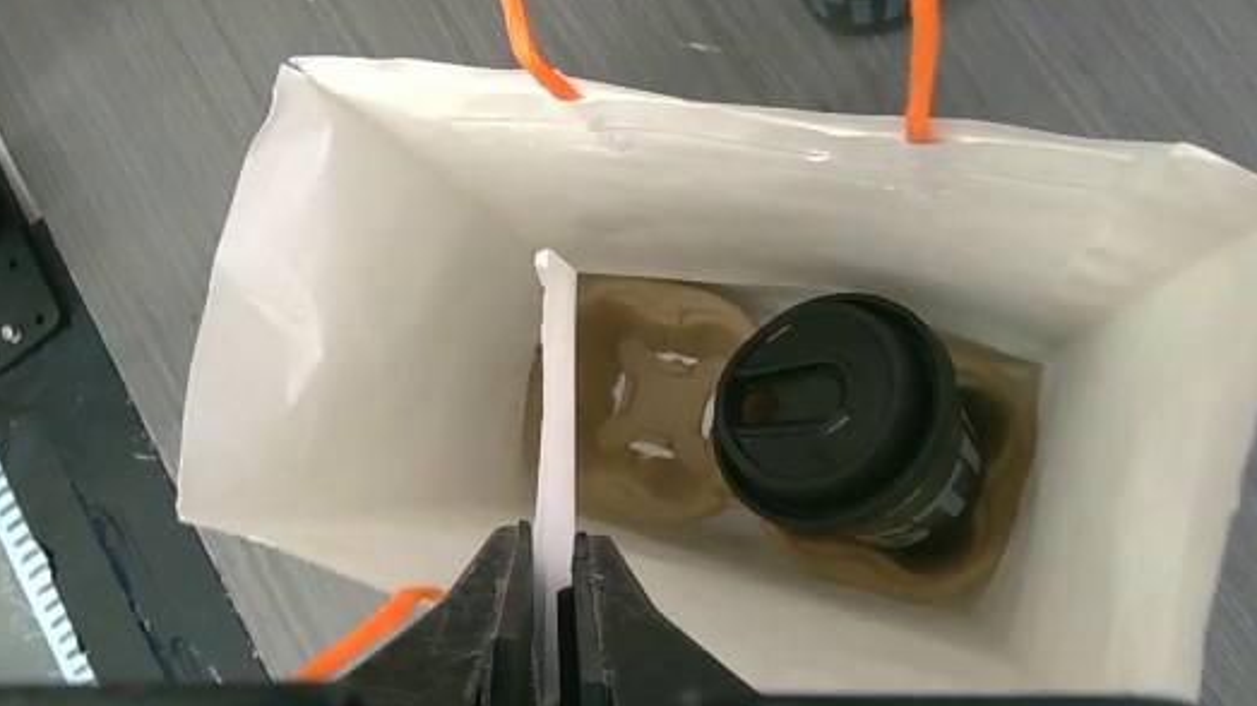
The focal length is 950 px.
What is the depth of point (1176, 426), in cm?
19.3
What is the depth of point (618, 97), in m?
0.200
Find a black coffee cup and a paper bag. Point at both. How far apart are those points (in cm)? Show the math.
Black coffee cup: at (842, 438), depth ≈ 31.5 cm
Paper bag: at (371, 313), depth ≈ 27.3 cm
Gap across the image ≈ 15.3 cm
Depth gap = 31.5 − 27.3 = 4.2 cm
Straight-line distance = √(gap across the image² + depth gap²) = √(15.3² + 4.2²) = 15.9 cm
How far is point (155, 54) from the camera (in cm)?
55.0
